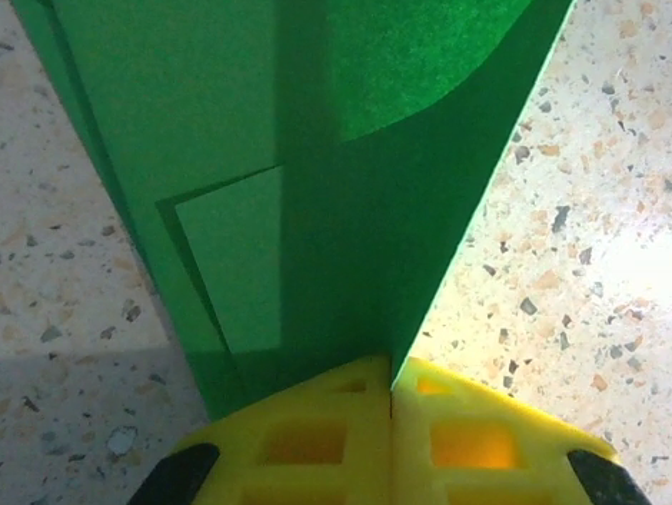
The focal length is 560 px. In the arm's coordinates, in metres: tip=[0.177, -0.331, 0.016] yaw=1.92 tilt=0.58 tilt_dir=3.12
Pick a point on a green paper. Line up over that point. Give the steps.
Green paper: pixel (292, 43)
Going straight down, the gripper lands at: (382, 379)
Error right in the image: about -0.017 m
Error up in the image: about 0.057 m
Image right, in the arm's axes = (cos(yaw), sin(yaw)) = (cos(1.92), sin(1.92)) = (-0.342, 0.940)
Image up, in the arm's axes = (-sin(yaw), cos(yaw)) = (-0.940, -0.342)
Move = error right * image right + error up * image up = -0.017 * (-0.342, 0.940) + 0.057 * (-0.940, -0.342) = (-0.048, -0.035) m
Goal = tip + move = (0.177, -0.331) + (-0.048, -0.035) = (0.129, -0.366) m
Distance to move = sqrt((-0.048)^2 + (-0.035)^2) = 0.059 m
Lined up before moving (within 0.02 m)? 0.059 >= 0.02, so no
